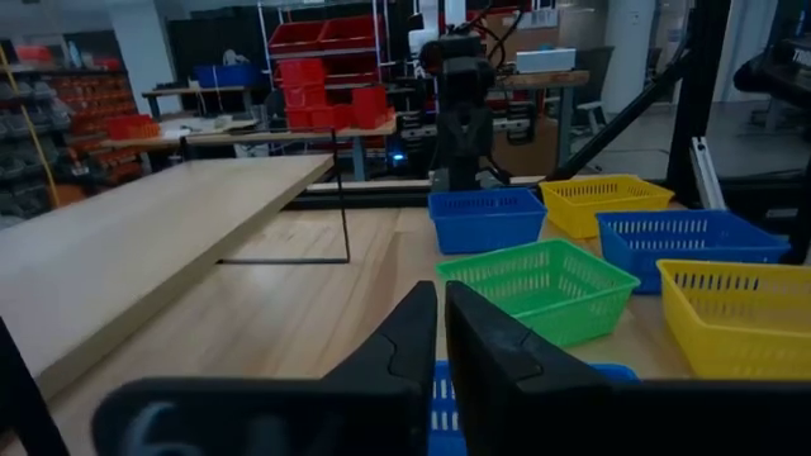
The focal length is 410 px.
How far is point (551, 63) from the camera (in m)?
2.292
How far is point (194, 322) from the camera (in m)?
0.447
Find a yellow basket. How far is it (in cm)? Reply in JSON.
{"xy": [736, 303], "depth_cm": 38.1}
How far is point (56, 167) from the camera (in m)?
3.286
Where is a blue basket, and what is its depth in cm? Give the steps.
Pixel: (488, 221)
Edges: (435, 224), (543, 217)
Apparent span = sqrt((543 - 435)**2 + (224 - 217)**2) = 108 px
Actual span ~ 14.3 cm
Depth = focal length * actual span / apparent span = 410 * 14.3 / 108 = 54.3 cm
